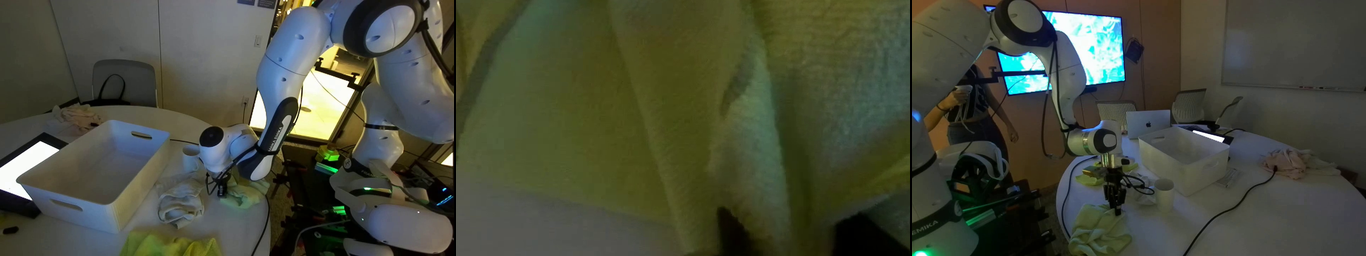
Depth-wise, of point (486, 46) and the pale yellow-green towel seen at (900, 75), the nearer is the pale yellow-green towel seen at (900, 75).
Of point (811, 59) and point (511, 226), the lower depth value goes to point (811, 59).
Point (870, 192) and point (654, 81) differ in depth, and the closer of them is point (870, 192).
As the crow flies, point (511, 226) to the pale yellow-green towel seen at (900, 75) is 16.1 cm.
Seen from the camera, point (682, 100) lies at a depth of 16.4 cm.
Point (486, 46) and point (744, 180) sit about 12.4 cm from each other.
The estimated distance from point (654, 81) to point (682, 100) is 1.2 cm.
Point (744, 180) is at a depth of 14.1 cm.
